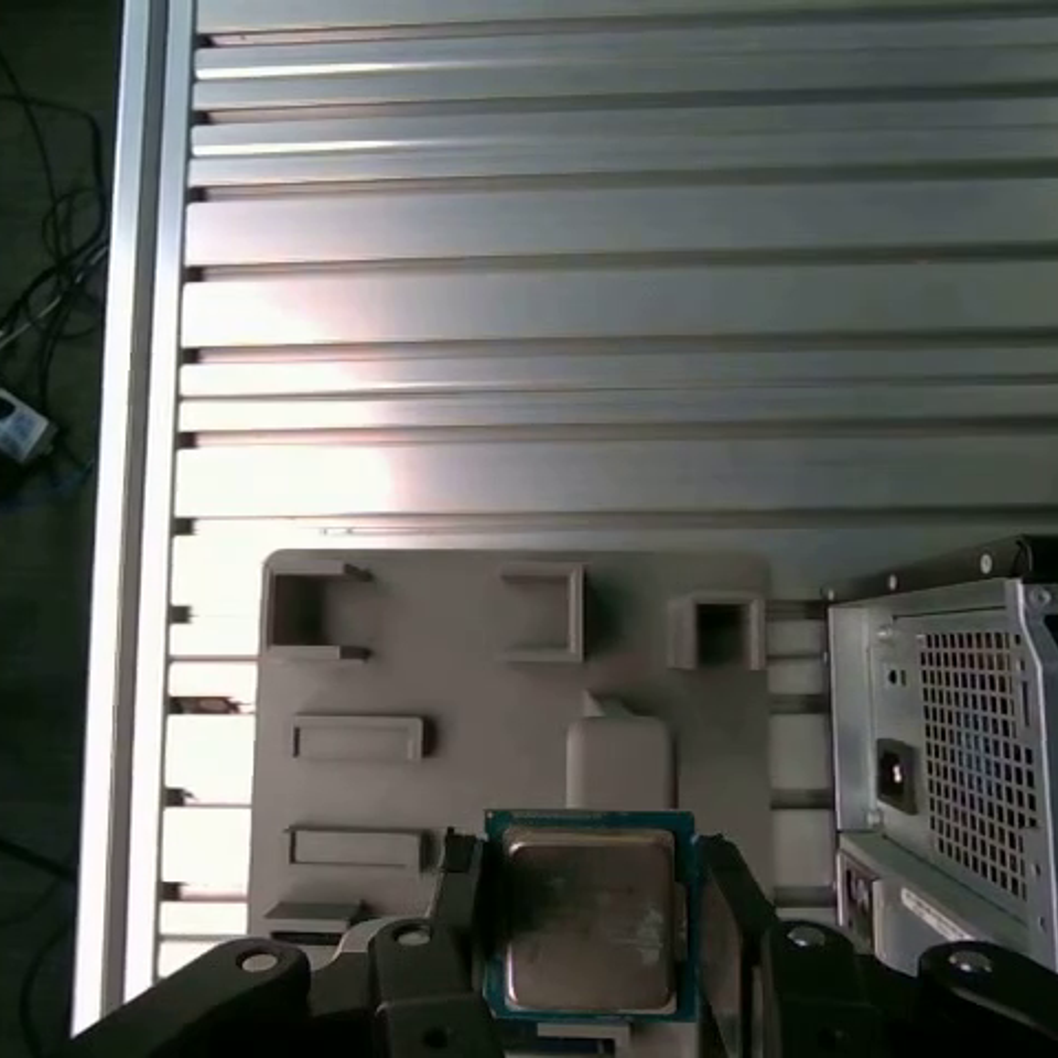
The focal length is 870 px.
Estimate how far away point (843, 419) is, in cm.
38.6
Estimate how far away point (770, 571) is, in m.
0.377
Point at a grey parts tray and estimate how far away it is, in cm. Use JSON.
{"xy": [439, 688], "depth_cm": 37.2}
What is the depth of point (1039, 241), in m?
0.389
